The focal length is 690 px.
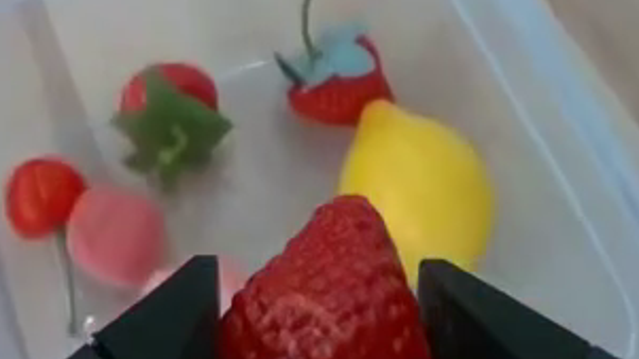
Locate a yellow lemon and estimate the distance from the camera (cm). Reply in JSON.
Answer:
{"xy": [421, 194], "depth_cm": 19.1}

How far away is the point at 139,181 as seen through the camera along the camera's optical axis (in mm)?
228

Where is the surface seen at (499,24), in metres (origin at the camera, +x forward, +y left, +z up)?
(0.190, -0.048, 0.042)

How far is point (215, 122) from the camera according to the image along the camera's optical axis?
206 mm

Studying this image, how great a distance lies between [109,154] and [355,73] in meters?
0.09

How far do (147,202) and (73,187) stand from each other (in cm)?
2.4

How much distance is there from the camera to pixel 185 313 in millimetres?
83

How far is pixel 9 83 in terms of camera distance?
23.8cm

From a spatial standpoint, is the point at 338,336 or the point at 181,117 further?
the point at 181,117

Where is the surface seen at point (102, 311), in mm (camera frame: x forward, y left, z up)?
(209, 68, -41)

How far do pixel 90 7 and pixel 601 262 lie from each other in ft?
0.66

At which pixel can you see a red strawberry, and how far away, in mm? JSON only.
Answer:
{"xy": [327, 336], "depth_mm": 90}

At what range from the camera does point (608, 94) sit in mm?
259

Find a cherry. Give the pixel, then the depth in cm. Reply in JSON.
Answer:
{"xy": [41, 194], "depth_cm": 19.9}

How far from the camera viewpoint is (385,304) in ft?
0.31

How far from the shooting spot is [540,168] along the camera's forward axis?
0.798ft

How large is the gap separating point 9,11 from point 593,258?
0.23 metres

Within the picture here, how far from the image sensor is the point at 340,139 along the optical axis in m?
0.24

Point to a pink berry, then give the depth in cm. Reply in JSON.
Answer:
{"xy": [117, 230], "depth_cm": 19.1}

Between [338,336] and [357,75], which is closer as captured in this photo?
[338,336]

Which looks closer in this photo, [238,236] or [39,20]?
[238,236]
